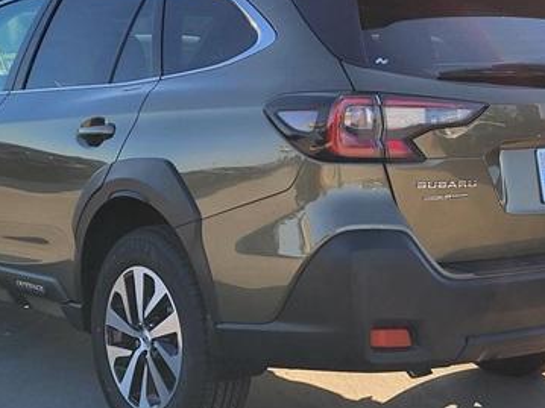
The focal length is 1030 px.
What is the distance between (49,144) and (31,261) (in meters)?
0.55

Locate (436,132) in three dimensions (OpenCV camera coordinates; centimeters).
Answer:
(50, -22, 315)

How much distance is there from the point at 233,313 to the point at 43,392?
1.46 metres

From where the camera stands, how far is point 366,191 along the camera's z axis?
3.09 meters

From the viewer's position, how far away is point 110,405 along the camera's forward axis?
3989 millimetres

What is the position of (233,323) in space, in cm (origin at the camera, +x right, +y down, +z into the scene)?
(-13, 39, 338)

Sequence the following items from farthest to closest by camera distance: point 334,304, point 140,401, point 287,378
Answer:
point 287,378
point 140,401
point 334,304

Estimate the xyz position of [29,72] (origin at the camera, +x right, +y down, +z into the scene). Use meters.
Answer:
(-1.08, -0.58, 4.52)

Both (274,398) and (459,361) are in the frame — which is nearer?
(459,361)

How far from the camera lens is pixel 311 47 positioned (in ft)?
10.7

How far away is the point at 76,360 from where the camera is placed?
4.93 meters

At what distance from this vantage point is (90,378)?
466cm

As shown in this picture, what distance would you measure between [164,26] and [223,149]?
77cm

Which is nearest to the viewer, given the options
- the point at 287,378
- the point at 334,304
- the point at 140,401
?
the point at 334,304

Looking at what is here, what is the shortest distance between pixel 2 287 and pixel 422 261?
90.2 inches

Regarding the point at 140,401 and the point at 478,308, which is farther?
the point at 140,401

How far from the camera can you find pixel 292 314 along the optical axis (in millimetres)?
3223

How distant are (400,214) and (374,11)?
712 mm

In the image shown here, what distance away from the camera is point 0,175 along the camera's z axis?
4485 millimetres

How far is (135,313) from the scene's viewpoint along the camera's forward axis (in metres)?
3.82

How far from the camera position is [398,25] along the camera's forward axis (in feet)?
11.0

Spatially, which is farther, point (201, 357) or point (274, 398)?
point (274, 398)

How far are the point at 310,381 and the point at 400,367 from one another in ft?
4.78
